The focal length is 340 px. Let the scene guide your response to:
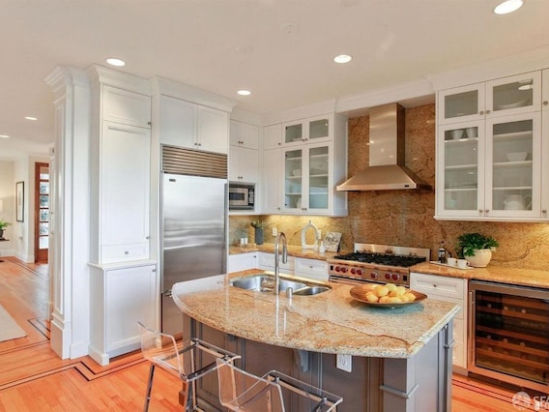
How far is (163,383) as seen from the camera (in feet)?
9.35

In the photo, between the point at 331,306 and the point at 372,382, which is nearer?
the point at 372,382

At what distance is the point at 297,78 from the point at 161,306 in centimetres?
270

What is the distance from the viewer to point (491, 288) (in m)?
2.74

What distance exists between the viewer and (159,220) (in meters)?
3.51

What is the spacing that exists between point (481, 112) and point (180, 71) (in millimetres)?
2800

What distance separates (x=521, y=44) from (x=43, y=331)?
5.57 m

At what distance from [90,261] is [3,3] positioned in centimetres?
218

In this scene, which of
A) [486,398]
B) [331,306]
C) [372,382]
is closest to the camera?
[372,382]

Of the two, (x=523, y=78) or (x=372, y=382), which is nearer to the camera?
(x=372, y=382)

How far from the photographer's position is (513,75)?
289 cm

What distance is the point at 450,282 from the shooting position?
294cm

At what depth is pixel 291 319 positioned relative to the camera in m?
1.74

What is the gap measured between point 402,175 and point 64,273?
3450mm

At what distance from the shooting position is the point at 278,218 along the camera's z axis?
512 centimetres

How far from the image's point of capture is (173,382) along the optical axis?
9.42 ft

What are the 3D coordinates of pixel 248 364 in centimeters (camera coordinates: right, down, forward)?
(-15, 93, 200)

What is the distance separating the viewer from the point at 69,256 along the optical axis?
3.30 m

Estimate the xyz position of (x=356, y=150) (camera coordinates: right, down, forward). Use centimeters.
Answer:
(103, -70, 430)

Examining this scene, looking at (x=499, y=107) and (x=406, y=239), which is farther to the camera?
(x=406, y=239)

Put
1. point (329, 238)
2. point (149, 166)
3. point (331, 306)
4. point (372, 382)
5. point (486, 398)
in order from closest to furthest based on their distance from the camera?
point (372, 382) < point (331, 306) < point (486, 398) < point (149, 166) < point (329, 238)

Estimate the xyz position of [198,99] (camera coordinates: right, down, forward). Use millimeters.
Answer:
(-846, -1192, 3829)

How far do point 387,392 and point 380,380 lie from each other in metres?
0.05
